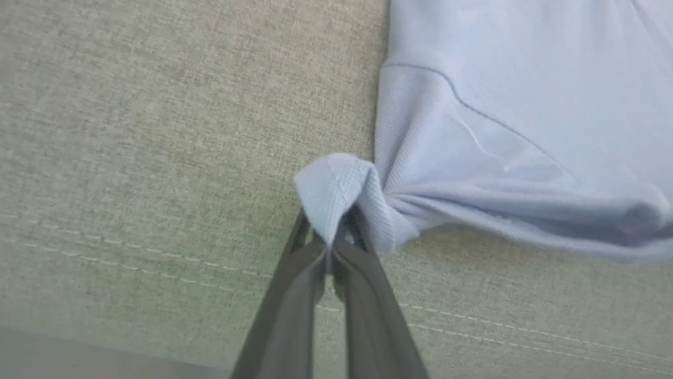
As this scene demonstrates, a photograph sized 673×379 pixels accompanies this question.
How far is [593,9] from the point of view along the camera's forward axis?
19.6cm

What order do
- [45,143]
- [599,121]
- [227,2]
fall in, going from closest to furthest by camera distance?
1. [45,143]
2. [227,2]
3. [599,121]

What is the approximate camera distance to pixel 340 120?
13.1 centimetres

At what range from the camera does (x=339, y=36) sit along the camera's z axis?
0.447ft

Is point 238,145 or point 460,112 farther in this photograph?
point 460,112

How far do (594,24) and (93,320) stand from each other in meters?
0.28

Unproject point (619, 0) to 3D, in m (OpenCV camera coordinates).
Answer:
(0.182, -0.121, 0.210)

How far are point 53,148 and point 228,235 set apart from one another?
63 mm

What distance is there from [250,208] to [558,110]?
15.4cm

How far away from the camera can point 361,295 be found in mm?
72

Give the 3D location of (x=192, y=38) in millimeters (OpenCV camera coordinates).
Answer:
(-53, -56, 117)

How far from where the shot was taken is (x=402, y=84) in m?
0.14

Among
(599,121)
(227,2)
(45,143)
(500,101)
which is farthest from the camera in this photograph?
(599,121)

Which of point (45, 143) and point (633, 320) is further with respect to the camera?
point (633, 320)

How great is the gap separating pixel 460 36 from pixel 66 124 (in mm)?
160

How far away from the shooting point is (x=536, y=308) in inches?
5.77

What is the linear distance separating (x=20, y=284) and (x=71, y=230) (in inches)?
0.88

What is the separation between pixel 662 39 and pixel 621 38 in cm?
4.7

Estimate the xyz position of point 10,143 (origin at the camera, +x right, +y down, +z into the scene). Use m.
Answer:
(-0.102, -0.014, 0.094)

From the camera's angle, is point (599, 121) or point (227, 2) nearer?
point (227, 2)

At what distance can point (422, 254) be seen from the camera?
0.14m

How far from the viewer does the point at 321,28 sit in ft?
0.44

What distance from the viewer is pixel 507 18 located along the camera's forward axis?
6.58 inches
